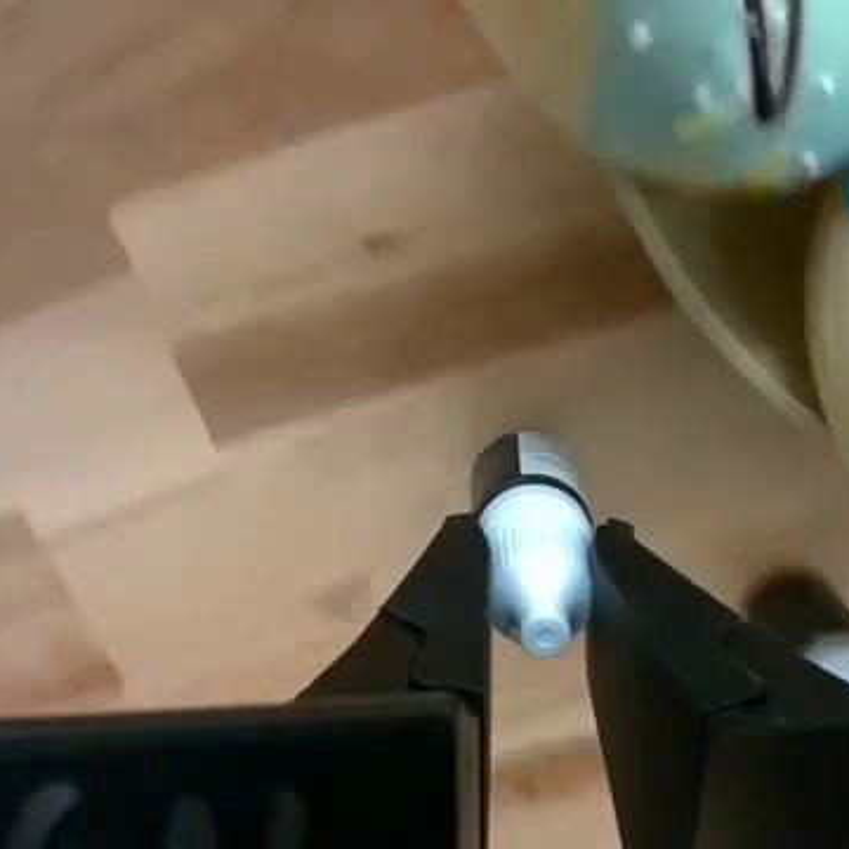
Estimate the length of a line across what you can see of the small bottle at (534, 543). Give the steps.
Real size ≈ 1.3 cm
Edge pixels: (491, 550), (589, 536)
Size in the image = sqrt((589 - 491)^2 + (550 - 536)^2) = 99 px
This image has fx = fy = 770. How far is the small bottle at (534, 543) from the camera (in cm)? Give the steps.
Distance = focal length * real size / size in the image = 770 * 1.3 / 99 = 10.1 cm
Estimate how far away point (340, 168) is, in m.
0.12
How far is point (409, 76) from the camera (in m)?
0.12
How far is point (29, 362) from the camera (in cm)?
12.8
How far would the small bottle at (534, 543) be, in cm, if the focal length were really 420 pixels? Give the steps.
Distance = focal length * real size / size in the image = 420 * 1.3 / 99 = 5.5 cm
